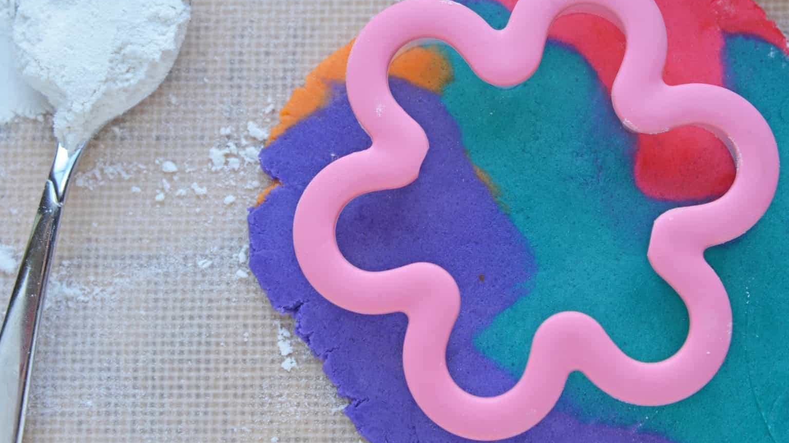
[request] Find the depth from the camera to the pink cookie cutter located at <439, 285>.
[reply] Close to 21.0 cm.
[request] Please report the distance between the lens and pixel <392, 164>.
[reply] 21.2 cm.
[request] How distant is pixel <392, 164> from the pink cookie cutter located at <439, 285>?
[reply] About 2.4 cm.
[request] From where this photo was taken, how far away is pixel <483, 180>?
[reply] 22.3 cm.
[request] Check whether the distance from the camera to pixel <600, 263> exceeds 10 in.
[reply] nope
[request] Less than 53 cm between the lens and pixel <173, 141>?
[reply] yep
